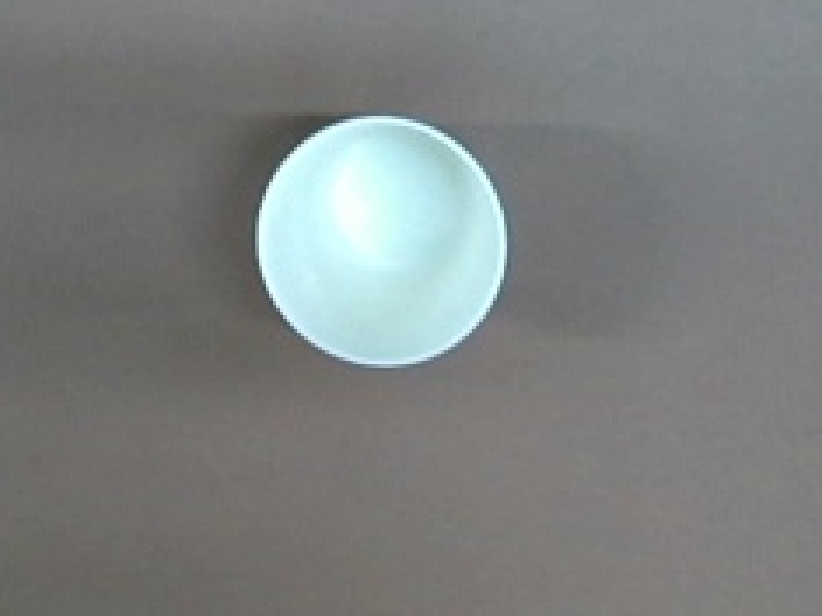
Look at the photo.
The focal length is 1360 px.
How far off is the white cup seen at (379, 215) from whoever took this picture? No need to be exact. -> 48 cm
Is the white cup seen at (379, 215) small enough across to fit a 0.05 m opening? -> nope
